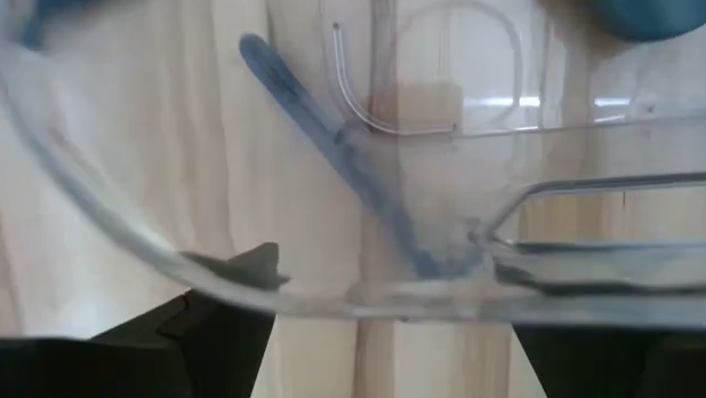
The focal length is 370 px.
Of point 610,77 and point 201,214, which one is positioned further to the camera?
point 201,214

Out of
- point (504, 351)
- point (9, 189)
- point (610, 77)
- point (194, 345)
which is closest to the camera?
point (194, 345)

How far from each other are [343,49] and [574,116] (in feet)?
0.271

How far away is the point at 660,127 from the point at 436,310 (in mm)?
100

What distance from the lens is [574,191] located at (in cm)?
12.9

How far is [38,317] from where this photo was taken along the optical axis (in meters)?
0.176

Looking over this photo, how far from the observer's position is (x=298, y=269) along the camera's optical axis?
0.149 m

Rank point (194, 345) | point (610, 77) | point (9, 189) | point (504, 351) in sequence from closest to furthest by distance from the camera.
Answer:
point (194, 345), point (610, 77), point (504, 351), point (9, 189)

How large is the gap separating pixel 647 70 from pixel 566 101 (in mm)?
26

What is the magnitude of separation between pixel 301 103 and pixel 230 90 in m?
0.028

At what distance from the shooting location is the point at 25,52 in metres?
0.150

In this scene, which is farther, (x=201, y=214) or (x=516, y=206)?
(x=201, y=214)

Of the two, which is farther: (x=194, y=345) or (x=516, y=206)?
(x=516, y=206)

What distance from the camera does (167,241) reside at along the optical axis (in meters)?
0.157

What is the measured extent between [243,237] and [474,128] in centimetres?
9.9

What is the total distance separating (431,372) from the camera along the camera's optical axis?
0.150 m

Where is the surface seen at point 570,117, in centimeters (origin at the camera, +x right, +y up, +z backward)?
(7.4, 2.8, -12.4)

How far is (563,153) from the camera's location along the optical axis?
0.416ft

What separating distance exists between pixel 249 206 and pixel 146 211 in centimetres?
4.6

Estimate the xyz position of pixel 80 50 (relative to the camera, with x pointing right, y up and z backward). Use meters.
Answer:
(-0.108, 0.058, -0.147)

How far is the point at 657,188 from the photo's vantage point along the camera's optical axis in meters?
0.124

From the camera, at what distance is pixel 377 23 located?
128 millimetres

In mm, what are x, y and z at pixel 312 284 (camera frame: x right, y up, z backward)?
(-16, -35, -150)
